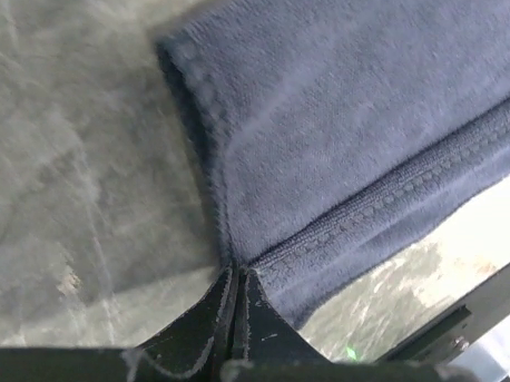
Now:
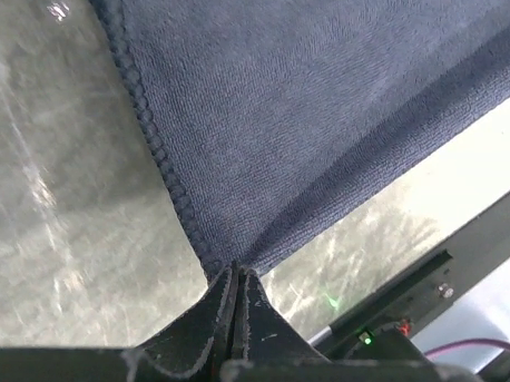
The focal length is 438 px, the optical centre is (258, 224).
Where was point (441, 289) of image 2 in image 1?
[457, 341]
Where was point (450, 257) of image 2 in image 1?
[469, 313]
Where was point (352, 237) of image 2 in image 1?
[384, 303]
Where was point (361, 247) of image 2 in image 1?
[390, 310]
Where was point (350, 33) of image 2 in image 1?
[416, 130]
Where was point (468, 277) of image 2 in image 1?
[481, 327]
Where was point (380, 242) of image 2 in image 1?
[407, 304]
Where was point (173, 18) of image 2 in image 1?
[258, 130]
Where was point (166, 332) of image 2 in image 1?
on the gripper
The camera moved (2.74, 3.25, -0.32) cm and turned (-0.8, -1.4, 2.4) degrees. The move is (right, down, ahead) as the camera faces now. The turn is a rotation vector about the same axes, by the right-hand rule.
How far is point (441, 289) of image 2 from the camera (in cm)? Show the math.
Match in image 1: (457, 341)
Lens distortion: small
With the camera's turn undone = (457, 341) rotated by (0.8, 1.4, -2.4) degrees = (474, 327)
Parallax in y = 327 − 289 = 38 px
Pixels from centre = 327 − 224 = 103 px
Depth = (focal length × move down − pixels from centre × move ahead) / parallax = (438 × 3.25 − 103 × (-0.32)) / 38 = (1423.5 − (-32.96)) / 38 = 1456.46 / 38 = 38.3 cm
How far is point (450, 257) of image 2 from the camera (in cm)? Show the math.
Match in image 1: (469, 313)
Lens distortion: small
With the camera's turn undone = (469, 313) rotated by (0.8, 1.4, -2.4) degrees = (485, 298)
Parallax in y = 298 − 257 = 41 px
Pixels from centre = 298 − 224 = 74 px
Depth = (focal length × move down − pixels from centre × move ahead) / parallax = (438 × 3.25 − 74 × (-0.32)) / 41 = (1423.5 − (-23.68)) / 41 = 1447.18 / 41 = 35.3 cm
